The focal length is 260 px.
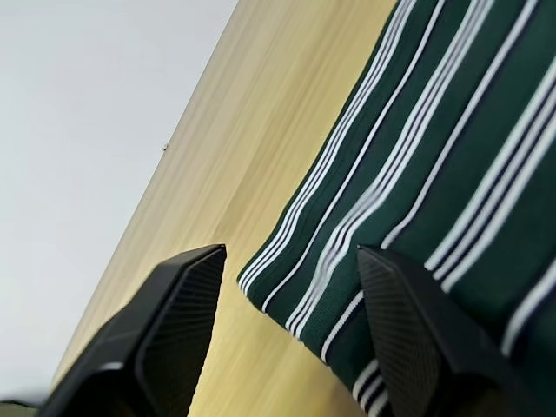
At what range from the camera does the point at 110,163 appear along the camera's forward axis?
1.944ft

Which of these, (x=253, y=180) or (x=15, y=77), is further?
(x=15, y=77)

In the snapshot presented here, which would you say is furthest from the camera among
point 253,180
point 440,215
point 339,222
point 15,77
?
point 15,77

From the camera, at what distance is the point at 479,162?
8.3 centimetres

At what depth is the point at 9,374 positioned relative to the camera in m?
0.640

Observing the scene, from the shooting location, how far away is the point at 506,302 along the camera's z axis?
0.065 meters

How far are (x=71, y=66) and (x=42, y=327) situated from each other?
60.6 cm

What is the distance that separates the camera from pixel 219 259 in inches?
3.68

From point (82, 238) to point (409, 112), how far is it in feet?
2.405

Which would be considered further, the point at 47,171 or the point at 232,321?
the point at 47,171

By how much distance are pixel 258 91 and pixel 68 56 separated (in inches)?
18.92

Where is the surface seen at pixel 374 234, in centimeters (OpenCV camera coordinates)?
(3.7, 0.3, 10.5)

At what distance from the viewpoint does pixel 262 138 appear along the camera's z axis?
0.716 feet

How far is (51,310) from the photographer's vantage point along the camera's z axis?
641mm

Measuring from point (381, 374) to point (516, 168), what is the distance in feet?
0.237

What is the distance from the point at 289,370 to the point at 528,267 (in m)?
0.087

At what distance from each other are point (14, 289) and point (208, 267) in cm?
78.3

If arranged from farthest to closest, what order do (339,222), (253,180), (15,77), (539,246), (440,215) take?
(15,77)
(253,180)
(339,222)
(440,215)
(539,246)

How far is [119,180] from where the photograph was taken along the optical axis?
61.2 cm

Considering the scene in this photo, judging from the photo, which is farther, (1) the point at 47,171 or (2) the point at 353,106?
(1) the point at 47,171

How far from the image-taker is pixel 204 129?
38.3 centimetres

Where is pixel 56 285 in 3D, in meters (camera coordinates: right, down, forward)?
(-0.539, 0.141, 0.627)

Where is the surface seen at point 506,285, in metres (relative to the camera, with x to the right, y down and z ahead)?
(0.057, 0.015, 0.067)
